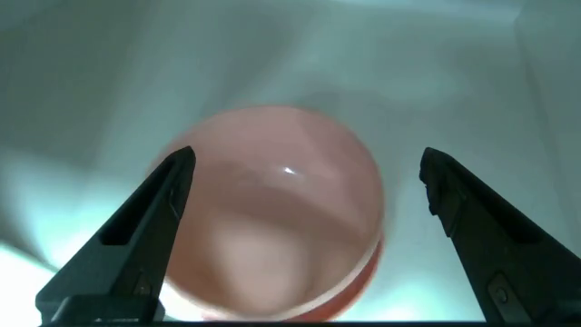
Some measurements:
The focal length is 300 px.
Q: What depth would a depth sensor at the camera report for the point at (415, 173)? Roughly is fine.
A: 25 cm
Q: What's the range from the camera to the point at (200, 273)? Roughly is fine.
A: 20 cm
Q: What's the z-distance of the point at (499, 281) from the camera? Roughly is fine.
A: 8 cm
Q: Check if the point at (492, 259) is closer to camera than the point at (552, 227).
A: yes
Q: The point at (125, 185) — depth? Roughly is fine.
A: 25 cm
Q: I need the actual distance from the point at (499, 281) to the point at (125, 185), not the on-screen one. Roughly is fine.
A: 27 cm
